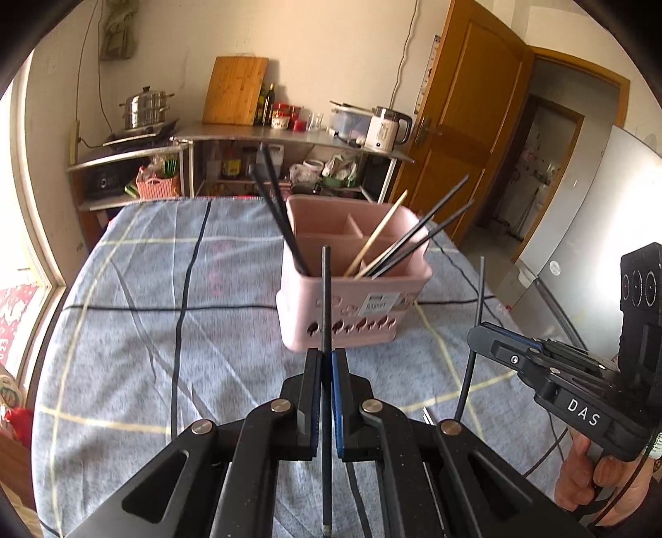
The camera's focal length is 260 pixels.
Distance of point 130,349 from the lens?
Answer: 22.0 centimeters
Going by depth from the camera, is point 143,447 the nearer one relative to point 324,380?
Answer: No
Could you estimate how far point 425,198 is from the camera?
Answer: 148.9 centimeters
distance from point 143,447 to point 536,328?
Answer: 116.4 centimeters
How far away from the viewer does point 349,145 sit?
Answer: 109.7 centimeters
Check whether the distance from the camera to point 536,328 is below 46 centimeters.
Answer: No
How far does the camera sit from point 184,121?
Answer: 108.0 centimeters
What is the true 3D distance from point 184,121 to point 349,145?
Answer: 99.7 centimeters
